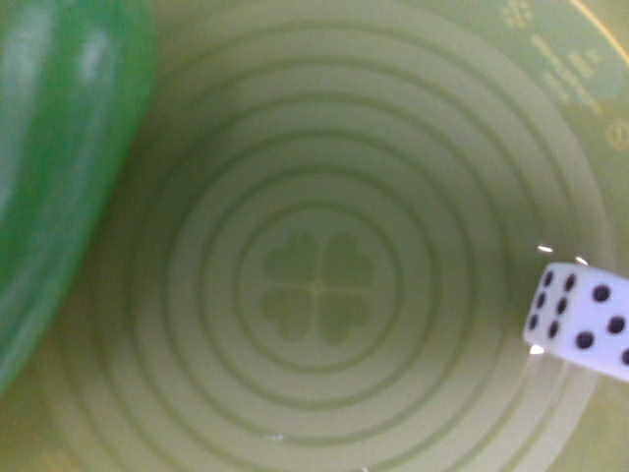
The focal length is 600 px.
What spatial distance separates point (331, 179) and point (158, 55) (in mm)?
42

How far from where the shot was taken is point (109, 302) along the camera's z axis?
11.7 centimetres

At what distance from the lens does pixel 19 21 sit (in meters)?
0.097

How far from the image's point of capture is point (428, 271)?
0.380 feet

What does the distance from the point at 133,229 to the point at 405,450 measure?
0.223 feet

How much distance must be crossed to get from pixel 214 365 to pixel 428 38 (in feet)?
0.248

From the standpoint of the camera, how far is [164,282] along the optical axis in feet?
0.383

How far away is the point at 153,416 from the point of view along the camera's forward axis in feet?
0.382

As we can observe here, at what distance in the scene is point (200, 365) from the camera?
0.116m

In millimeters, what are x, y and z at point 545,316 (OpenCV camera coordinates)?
(41, 14, 108)

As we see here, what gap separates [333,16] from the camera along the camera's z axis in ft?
0.383

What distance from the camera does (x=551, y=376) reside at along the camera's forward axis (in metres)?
0.116

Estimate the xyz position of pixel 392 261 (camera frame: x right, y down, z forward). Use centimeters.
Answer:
(1.5, 0.5, 11.6)

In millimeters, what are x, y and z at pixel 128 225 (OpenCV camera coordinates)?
(-37, -2, 117)

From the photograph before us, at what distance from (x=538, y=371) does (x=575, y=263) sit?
22 mm

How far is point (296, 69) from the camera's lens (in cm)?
11.7

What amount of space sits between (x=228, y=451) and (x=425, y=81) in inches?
3.20
